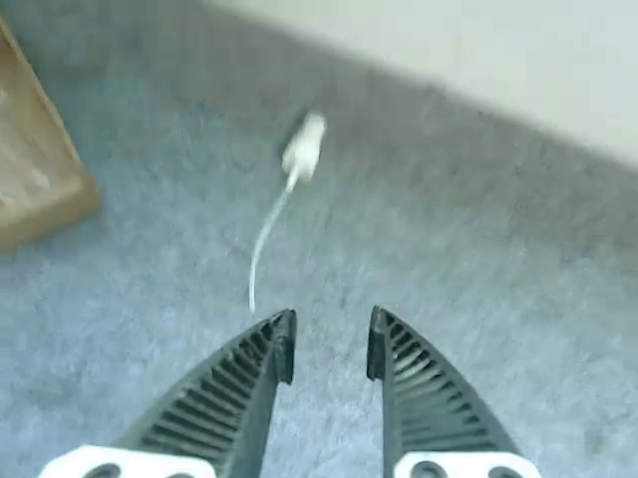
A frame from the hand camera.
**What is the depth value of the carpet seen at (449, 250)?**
12.5 inches

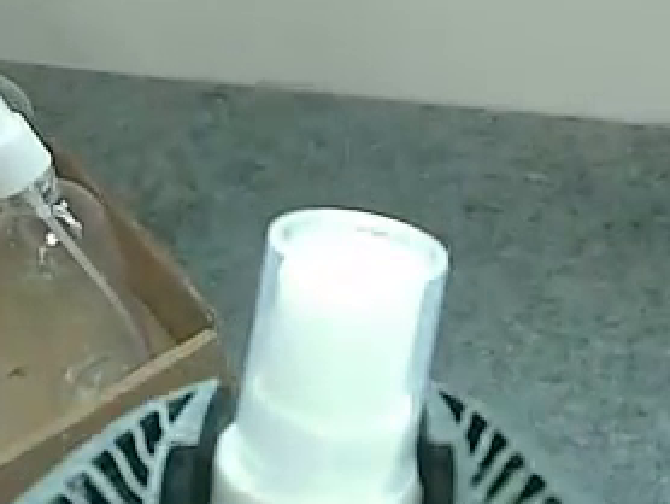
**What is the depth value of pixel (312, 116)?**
20.3 inches

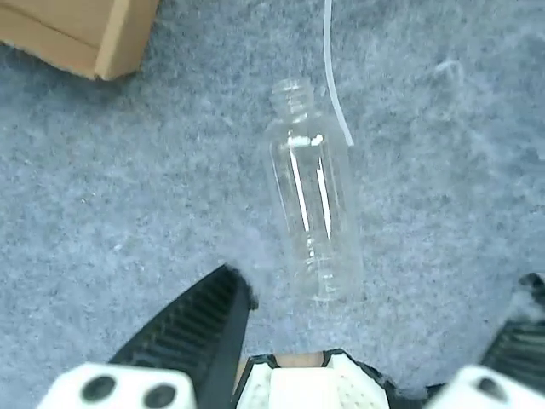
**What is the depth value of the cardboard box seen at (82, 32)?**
7.2 inches

